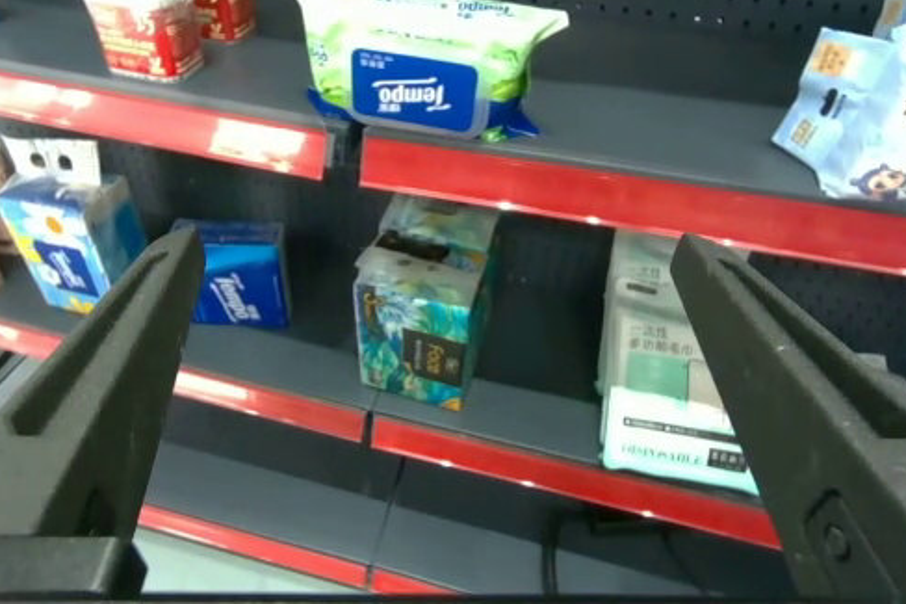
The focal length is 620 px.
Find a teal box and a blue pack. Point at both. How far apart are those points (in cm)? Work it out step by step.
Teal box: pixel (73, 223), depth ≈ 75.6 cm
Blue pack: pixel (245, 287), depth ≈ 81.1 cm
Gap in the image plane ≈ 21.4 cm
Depth gap = 81.1 − 75.6 = 5.5 cm
Straight-line distance = √(gap in the image plane² + depth gap²) = √(21.4² + 5.5²) = 22.1 cm
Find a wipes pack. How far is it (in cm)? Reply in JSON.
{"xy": [420, 54], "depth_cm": 43.7}
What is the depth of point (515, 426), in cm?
74.5
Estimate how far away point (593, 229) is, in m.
0.847
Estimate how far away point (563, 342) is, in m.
0.847
